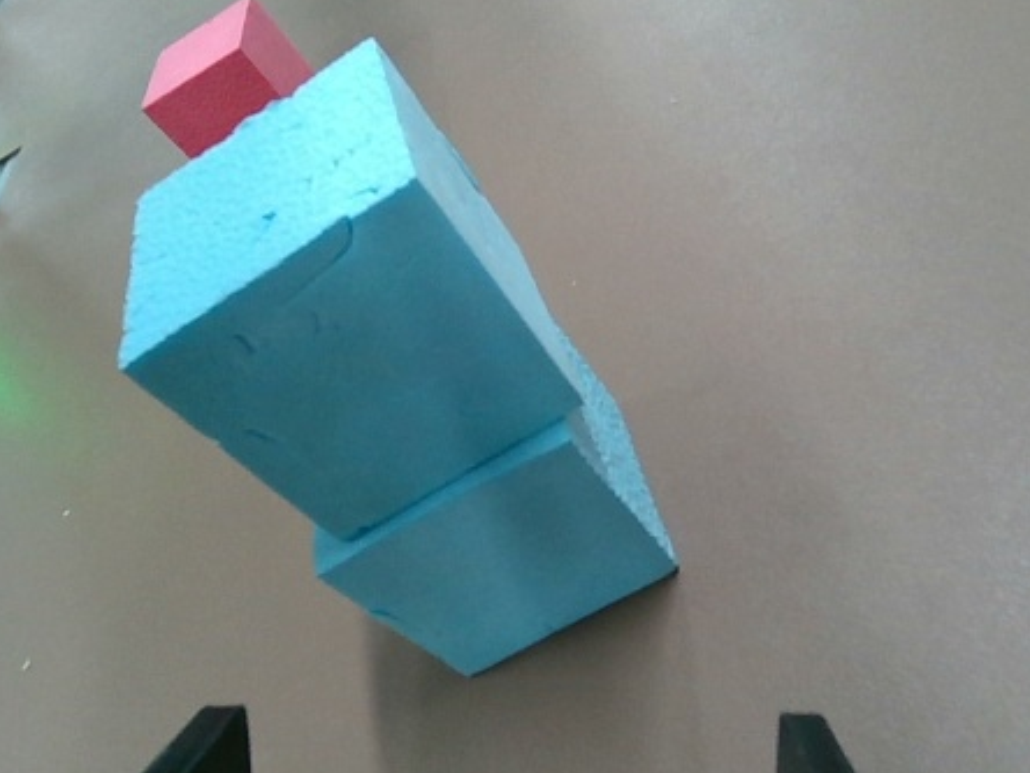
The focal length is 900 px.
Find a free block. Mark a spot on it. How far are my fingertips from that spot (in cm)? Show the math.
Where the fingertips would meet: at (521, 732), depth: about 16.4 cm
Free block: at (233, 63), depth: about 42.0 cm
Ahead = object depth - fingertip depth = 42.0 - 16.4 = 25.6 cm
Right of the fingertips: about -15.3 cm
Down from the fingertips: about -22.0 cm
Straight-line distance = sqrt(ahead^2 + right^2 + down^2) = sqrt(25.6^2 + (-15.3)^2 + (-22.0)^2) = 37.1 cm
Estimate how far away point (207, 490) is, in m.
0.331
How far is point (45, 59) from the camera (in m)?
0.843
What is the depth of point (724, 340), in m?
0.260
